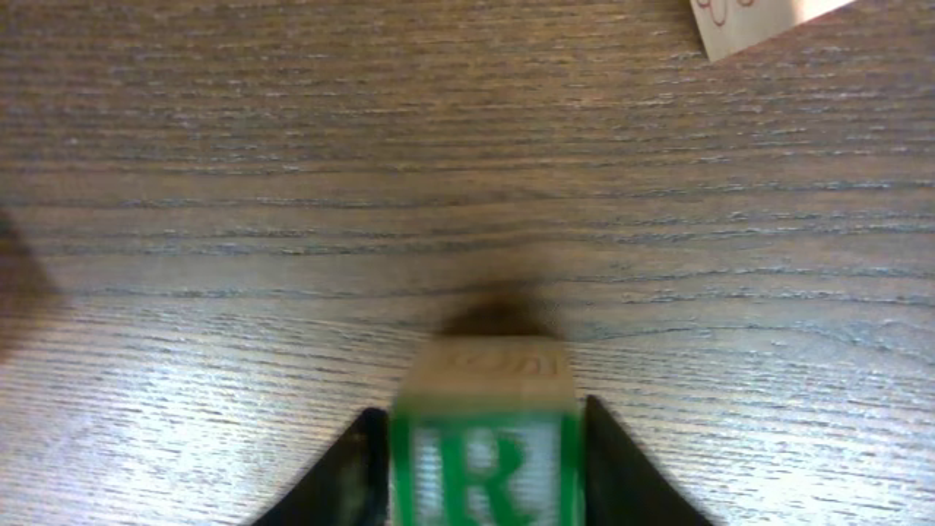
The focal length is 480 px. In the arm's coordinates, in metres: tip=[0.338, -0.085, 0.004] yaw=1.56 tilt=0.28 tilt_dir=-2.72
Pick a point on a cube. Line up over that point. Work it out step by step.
Cube: at (485, 422)
Where the gripper would land: (464, 431)
Gap right in the picture ≈ 0.006 m
Gap up in the picture ≈ 0.011 m
Picture right, in the arm's axes = (cos(yaw), sin(yaw)) = (cos(1.56), sin(1.56)) = (0.011, 1.000)
Picture up, in the arm's axes = (-sin(yaw), cos(yaw)) = (-1.000, 0.011)
Move = gap right · picture right + gap up · picture up = 0.006 · (0.011, 1.000) + 0.011 · (-1.000, 0.011) = (-0.011, 0.006) m
New position = tip + move = (0.338, -0.085) + (-0.011, 0.006) = (0.327, -0.079) m
Length of the move = √((-0.011)² + 0.006²) = 0.013 m
Already lined up (within 0.02 m)? 0.013 < 0.02, so yes
